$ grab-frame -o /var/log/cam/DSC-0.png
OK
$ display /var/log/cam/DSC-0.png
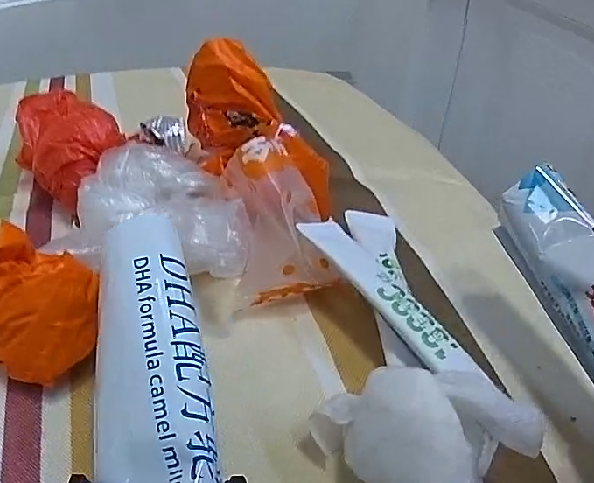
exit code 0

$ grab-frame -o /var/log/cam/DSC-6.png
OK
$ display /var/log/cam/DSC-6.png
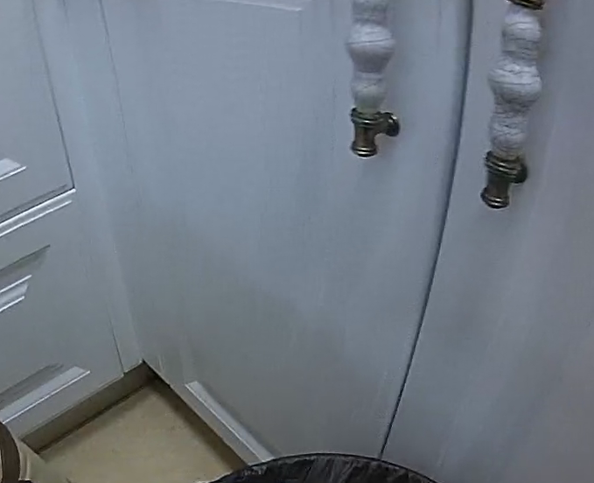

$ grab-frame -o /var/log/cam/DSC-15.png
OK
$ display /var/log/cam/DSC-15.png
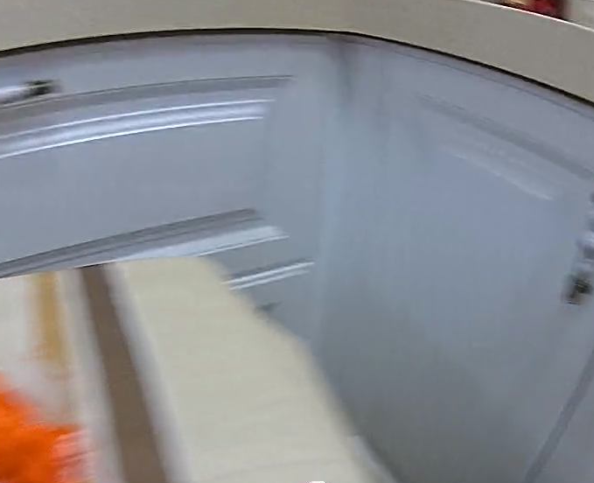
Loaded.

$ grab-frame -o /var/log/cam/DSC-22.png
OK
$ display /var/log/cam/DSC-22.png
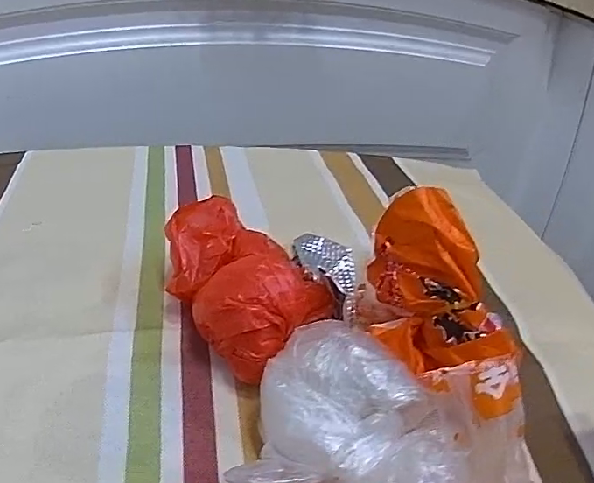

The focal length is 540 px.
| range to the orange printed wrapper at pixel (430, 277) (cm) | 21.3 |
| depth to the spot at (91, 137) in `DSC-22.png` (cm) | 50.6 |
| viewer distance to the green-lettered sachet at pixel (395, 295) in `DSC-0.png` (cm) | 18.1 |
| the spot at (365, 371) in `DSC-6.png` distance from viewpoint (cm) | 40.0 |
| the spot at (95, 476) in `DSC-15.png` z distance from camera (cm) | 21.3 |
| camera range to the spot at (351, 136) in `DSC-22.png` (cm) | 62.1 |
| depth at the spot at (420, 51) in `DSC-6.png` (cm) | 25.8 |
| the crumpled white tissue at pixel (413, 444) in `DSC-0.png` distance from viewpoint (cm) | 12.5 |
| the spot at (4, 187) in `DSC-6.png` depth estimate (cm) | 50.3 |
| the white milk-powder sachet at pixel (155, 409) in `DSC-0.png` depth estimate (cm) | 11.1 |
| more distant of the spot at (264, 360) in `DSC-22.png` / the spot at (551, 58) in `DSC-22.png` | spot at (551, 58) in `DSC-22.png` |
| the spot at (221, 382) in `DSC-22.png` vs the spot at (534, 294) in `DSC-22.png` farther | spot at (534, 294) in `DSC-22.png` |
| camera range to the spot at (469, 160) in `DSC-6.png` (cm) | 27.1 |
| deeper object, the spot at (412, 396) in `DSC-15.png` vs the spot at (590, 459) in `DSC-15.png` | spot at (412, 396) in `DSC-15.png` |
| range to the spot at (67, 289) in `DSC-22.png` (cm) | 24.4 |
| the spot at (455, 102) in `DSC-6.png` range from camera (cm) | 26.0 |
